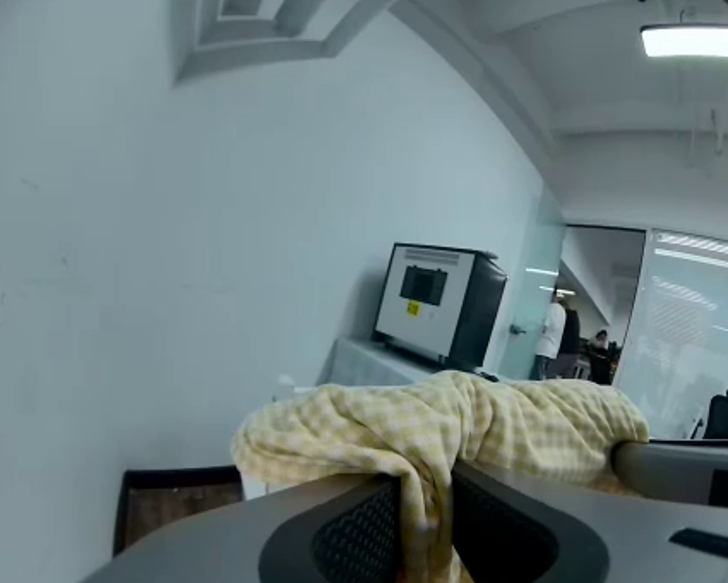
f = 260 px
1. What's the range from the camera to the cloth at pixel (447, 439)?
Roughly 0.3 ft from the viewpoint.
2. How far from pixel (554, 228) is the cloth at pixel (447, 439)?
Around 9.7 ft.
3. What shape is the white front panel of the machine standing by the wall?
The front panel is roughly rectangular.
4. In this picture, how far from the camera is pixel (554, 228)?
It's roughly 7.3 ft from the lens.
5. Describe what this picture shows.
A tilted wide-angle view shows a crumpled checked cloth in a dark gray gripper, with a boxy black and white machine by a pale wall and people visible through a doorway beside glass panels.
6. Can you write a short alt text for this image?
A gripper holds a yellow and white checked cloth in a white-walled room, with a boxy machine and an open doorway behind it.
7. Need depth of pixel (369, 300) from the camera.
Pixel (369, 300) sits about 4.3 ft away.
